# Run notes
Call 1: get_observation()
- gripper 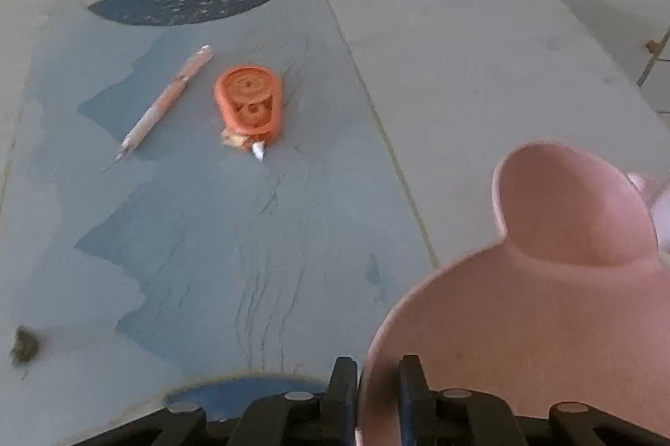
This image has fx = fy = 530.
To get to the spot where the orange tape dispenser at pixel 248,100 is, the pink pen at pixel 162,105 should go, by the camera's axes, 66 mm right, 1 mm up and 6 mm forward.
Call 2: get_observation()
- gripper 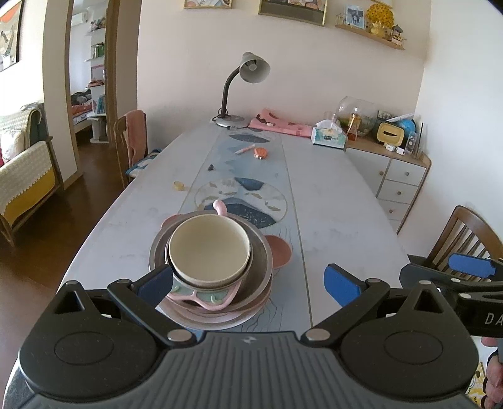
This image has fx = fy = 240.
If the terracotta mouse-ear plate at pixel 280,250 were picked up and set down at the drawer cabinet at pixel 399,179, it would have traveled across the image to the right.
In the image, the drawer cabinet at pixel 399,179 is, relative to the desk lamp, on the right.
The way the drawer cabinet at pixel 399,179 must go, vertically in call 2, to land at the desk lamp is up.
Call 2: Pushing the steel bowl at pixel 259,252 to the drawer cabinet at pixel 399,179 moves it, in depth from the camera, farther
